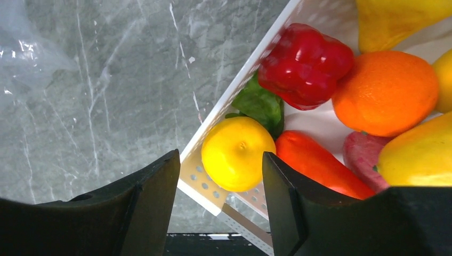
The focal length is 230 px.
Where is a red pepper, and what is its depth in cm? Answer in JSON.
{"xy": [308, 61], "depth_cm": 16.4}
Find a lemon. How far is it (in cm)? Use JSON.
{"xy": [237, 141], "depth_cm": 21.1}
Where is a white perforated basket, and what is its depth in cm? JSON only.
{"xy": [330, 15], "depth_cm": 22.1}
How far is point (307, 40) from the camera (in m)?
0.16
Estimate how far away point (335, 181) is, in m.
0.21
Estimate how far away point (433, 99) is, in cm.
17.1
